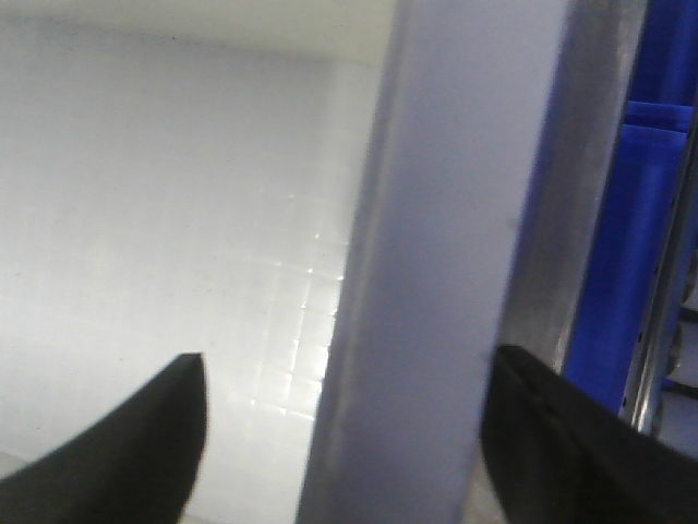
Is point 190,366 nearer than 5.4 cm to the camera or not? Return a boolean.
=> false
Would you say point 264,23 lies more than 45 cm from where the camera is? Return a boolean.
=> false
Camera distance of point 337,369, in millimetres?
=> 78 mm
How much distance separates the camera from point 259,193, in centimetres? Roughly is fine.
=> 28 cm
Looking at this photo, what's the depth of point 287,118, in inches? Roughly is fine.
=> 11 in
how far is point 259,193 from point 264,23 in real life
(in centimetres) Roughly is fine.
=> 8 cm
